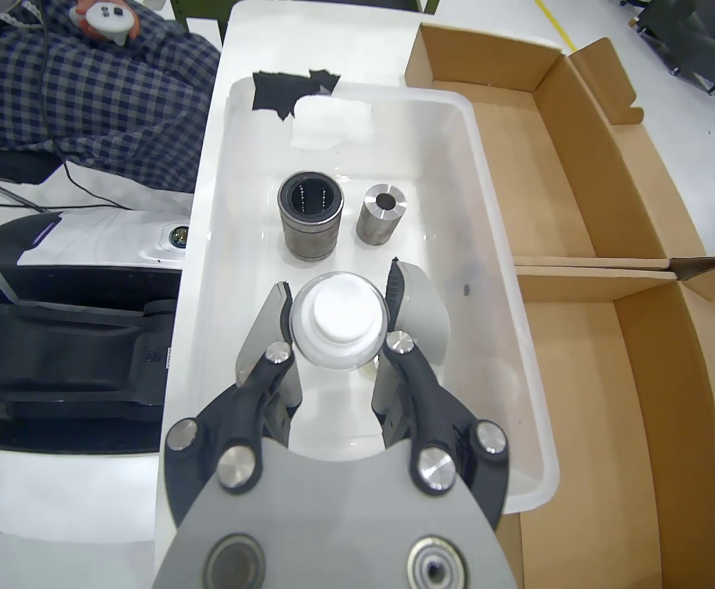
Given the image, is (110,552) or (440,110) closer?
(440,110)

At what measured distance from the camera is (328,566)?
1.73 inches

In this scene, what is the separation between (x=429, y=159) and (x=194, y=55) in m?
0.517

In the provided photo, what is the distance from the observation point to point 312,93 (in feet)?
0.661

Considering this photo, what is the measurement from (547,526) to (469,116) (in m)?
0.353

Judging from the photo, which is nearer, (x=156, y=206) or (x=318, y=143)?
(x=318, y=143)

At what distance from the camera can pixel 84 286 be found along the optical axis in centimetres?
50.5

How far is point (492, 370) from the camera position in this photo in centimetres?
17.6

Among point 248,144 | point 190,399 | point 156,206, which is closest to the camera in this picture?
point 190,399

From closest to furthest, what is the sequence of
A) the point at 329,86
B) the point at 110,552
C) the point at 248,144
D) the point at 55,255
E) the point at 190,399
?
1. the point at 190,399
2. the point at 329,86
3. the point at 248,144
4. the point at 110,552
5. the point at 55,255

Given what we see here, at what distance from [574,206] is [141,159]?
0.712 metres

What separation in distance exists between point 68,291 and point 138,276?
0.172 metres

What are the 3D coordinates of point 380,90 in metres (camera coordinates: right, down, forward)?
(0.029, -0.154, 0.206)

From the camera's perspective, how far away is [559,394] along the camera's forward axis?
0.797 ft

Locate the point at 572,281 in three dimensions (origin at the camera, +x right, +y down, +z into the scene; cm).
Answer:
(20.0, -0.2, 22.2)

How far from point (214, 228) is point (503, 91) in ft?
1.517

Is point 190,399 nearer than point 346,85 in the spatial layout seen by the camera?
Yes

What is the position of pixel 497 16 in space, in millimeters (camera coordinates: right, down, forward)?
(1072, -1861, 1671)

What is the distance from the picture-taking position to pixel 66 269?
0.459 m

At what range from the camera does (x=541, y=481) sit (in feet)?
0.438

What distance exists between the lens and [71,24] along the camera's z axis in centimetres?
39.1

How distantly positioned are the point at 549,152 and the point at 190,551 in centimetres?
48.9

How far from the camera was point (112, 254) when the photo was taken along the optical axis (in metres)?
0.479
